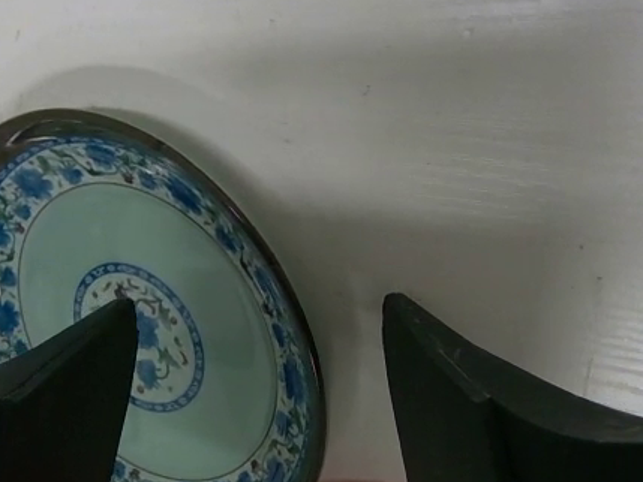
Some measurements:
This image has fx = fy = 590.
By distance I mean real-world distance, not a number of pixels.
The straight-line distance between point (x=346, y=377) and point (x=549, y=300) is 5.8 centimeters.
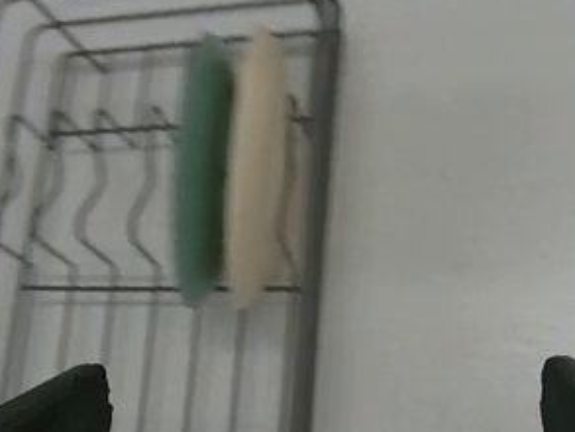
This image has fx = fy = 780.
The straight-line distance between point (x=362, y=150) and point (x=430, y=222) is 6.8 centimeters.
